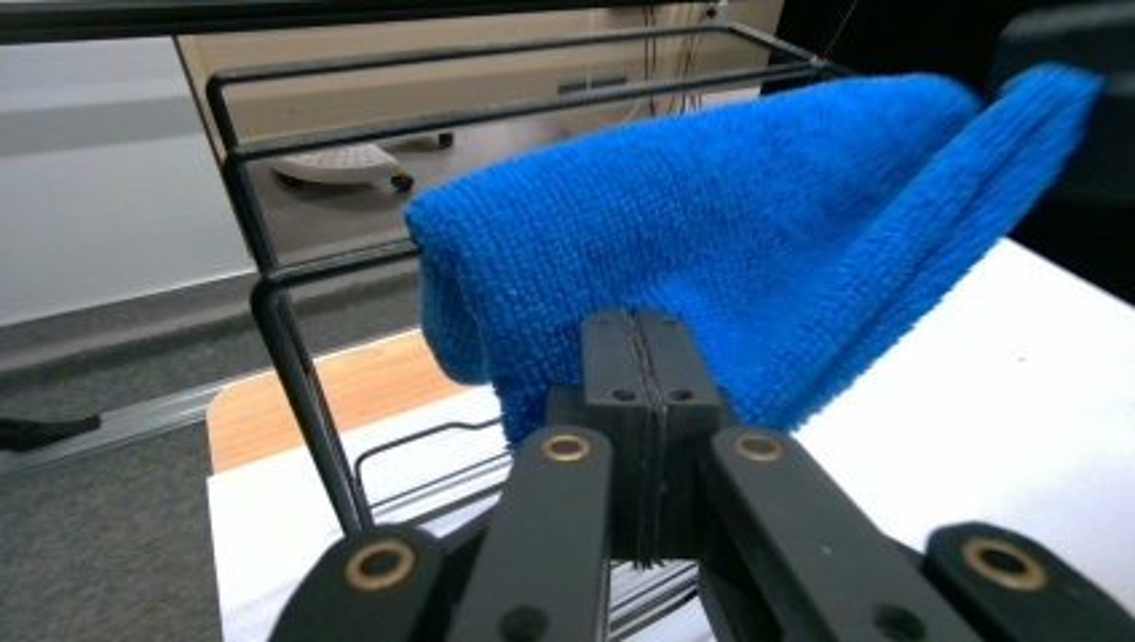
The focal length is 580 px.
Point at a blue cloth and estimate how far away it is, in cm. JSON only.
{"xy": [785, 218], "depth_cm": 12.7}
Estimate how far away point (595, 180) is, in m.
0.096
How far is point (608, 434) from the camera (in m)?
0.078
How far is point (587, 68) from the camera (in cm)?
147.0
